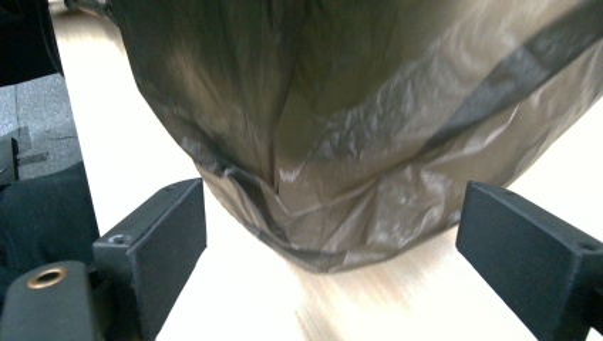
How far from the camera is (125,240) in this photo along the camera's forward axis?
0.202ft

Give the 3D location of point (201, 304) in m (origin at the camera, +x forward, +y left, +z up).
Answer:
(0.160, 0.052, -0.070)

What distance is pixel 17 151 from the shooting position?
1147mm

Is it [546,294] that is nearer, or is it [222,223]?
[546,294]

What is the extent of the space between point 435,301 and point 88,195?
31.4 cm

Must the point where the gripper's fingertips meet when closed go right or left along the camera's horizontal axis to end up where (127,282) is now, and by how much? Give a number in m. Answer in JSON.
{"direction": "left", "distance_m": 0.043}

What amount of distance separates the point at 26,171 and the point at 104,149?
3.956ft

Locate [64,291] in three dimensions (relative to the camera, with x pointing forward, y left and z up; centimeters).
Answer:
(5.2, 4.0, -2.1)

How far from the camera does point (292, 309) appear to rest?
156 millimetres

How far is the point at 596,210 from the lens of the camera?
169mm

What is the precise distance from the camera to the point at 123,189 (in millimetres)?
206

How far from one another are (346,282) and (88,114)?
0.241 metres

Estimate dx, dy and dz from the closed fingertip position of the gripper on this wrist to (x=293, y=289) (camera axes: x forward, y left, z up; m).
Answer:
(0.048, 0.013, -0.055)

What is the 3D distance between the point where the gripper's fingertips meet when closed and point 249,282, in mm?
83

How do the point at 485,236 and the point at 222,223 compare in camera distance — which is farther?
the point at 222,223

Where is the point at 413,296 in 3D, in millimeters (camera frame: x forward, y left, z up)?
(154, -56, -63)

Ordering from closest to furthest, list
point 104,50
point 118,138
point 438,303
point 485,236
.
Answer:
point 485,236 → point 438,303 → point 118,138 → point 104,50

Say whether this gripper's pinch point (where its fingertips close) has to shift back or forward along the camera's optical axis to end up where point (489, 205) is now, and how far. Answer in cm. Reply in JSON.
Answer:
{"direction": "back", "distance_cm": 2.9}

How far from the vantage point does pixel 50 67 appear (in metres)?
1.084

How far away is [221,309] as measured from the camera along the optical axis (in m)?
0.158

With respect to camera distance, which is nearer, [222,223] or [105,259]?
[105,259]

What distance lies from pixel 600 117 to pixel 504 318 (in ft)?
0.520

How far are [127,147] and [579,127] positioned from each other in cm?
31.1

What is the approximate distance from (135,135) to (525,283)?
246mm

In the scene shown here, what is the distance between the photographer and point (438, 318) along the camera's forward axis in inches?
5.84

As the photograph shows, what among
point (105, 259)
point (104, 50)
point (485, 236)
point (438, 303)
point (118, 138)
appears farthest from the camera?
point (104, 50)

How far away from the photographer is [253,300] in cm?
15.9
